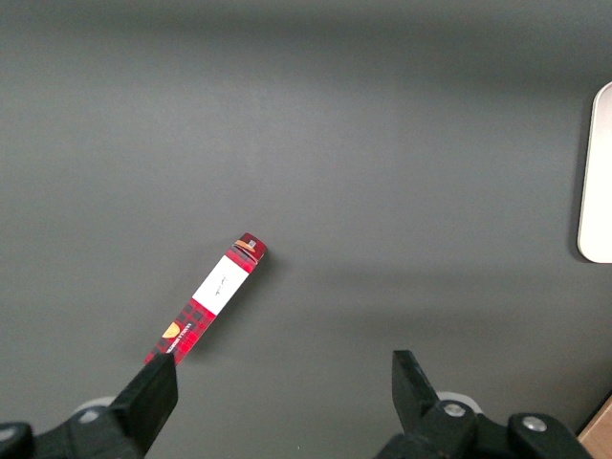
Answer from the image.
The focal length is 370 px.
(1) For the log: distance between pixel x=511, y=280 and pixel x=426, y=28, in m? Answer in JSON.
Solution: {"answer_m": 0.398}
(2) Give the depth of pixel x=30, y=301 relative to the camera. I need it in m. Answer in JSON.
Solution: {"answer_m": 0.574}
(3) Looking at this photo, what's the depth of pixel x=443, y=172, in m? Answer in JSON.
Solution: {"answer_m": 0.553}
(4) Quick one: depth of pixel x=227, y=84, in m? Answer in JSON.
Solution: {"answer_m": 0.535}
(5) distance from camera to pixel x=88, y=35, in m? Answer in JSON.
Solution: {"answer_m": 0.526}
